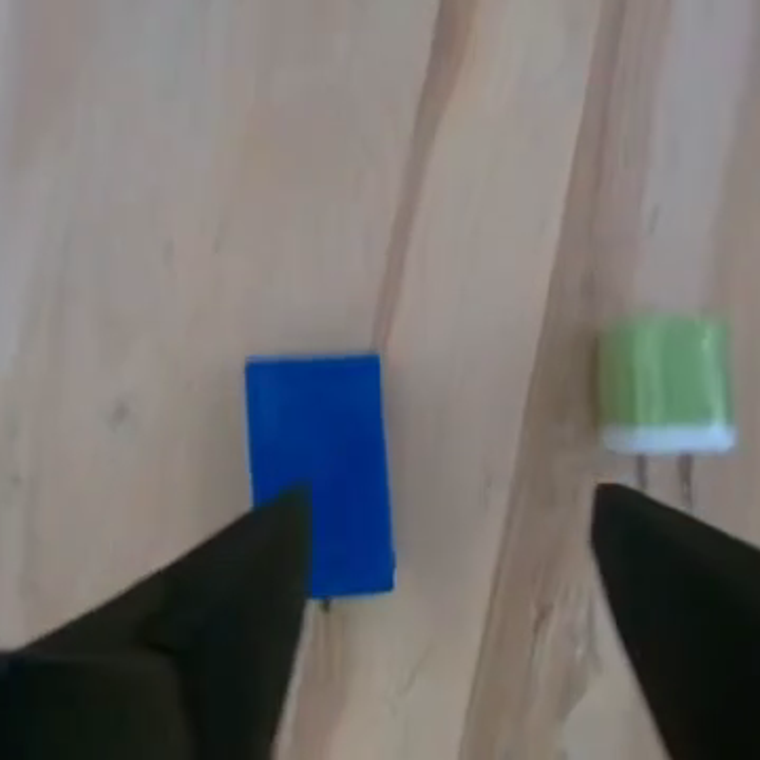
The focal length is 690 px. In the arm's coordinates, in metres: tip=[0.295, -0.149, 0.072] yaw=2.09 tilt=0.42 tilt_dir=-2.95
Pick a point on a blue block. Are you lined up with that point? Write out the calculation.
Blue block: at (317, 410)
Where the gripper would land: (392, 475)
Gap right in the image ~ -0.018 m
Gap up in the image ~ 0.016 m
Image right, in the arm's axes = (cos(yaw), sin(yaw)) = (cos(2.09), sin(2.09)) = (-0.496, 0.868)
Image up, in the arm's axes = (-sin(yaw), cos(yaw)) = (-0.868, -0.496)
Move = gap right * image right + gap up * image up = -0.018 * (-0.496, 0.868) + 0.016 * (-0.868, -0.496) = (-0.005, -0.024) m
Goal = tip + move = (0.295, -0.149) + (-0.005, -0.024) = (0.290, -0.173) m
Length of the move = sqrt((-0.005)**2 + (-0.024)**2) = 0.025 m
Lined up (within 0.02 m)? 0.025 >= 0.02, so no
